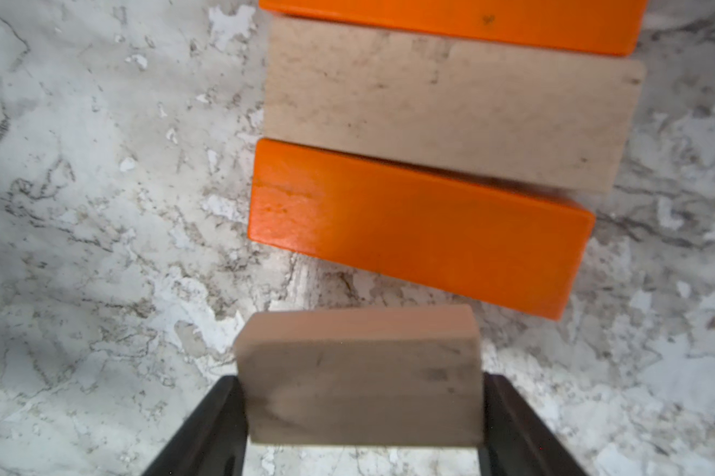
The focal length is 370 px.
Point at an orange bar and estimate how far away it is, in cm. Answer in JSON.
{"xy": [485, 243], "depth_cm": 9.4}
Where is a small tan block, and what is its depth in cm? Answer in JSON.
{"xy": [362, 376], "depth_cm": 8.2}
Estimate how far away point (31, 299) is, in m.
0.145
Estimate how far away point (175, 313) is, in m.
0.134
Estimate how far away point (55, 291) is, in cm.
14.2
